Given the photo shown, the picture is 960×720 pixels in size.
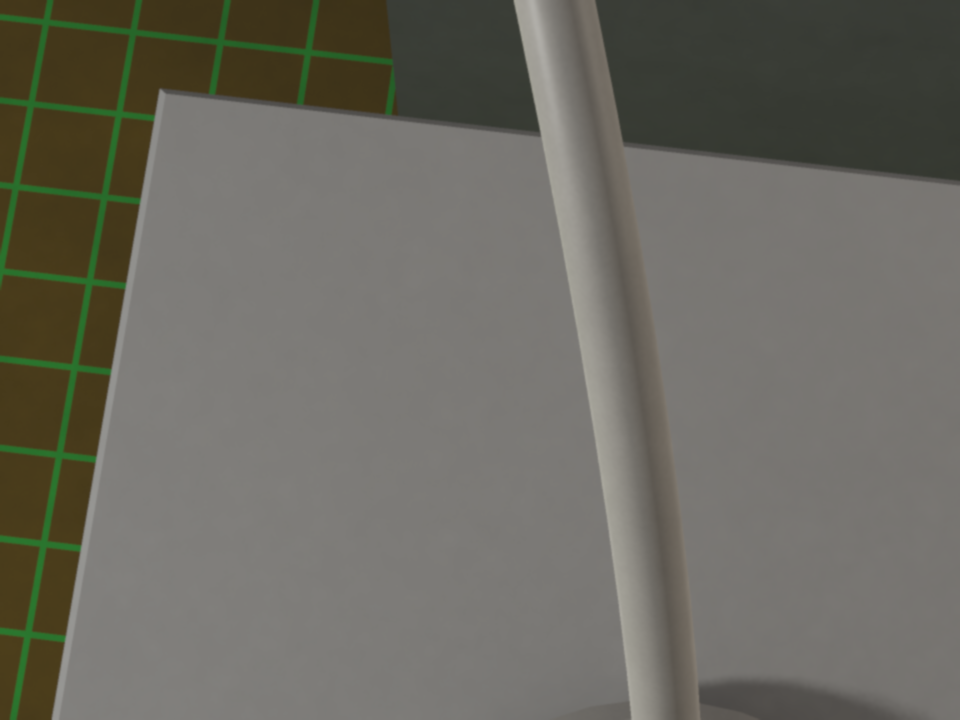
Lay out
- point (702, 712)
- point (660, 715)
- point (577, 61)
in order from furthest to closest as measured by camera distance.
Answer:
point (702, 712) > point (660, 715) > point (577, 61)

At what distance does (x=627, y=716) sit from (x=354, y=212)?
0.14m

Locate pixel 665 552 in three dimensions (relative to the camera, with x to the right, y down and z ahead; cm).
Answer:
(2.9, 3.0, 49.3)

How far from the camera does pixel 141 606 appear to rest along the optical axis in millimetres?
745

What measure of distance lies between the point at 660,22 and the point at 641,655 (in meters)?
0.95

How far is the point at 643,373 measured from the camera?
47.3 centimetres

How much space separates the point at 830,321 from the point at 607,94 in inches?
12.36

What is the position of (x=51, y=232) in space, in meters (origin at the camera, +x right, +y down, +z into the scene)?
(-0.223, -0.066, 1.654)

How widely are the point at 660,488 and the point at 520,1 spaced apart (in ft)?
0.26

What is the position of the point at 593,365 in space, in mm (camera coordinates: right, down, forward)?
(17, 1, 473)

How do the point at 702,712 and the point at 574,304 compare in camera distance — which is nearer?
the point at 574,304

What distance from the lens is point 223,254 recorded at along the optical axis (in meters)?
0.77

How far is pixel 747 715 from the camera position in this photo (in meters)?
0.72

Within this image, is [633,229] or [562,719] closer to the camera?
[633,229]

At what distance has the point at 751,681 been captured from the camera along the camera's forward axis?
0.74 m

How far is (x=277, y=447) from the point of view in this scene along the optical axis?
0.76 meters

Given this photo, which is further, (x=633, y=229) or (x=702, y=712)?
(x=702, y=712)

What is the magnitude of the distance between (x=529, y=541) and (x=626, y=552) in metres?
0.26

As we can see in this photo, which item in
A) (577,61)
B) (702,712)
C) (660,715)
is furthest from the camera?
(702,712)

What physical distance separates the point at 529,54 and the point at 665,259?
315 millimetres

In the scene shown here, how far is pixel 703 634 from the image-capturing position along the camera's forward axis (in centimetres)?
74.2

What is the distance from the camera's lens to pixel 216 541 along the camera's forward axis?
0.75 m

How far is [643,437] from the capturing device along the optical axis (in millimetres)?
478
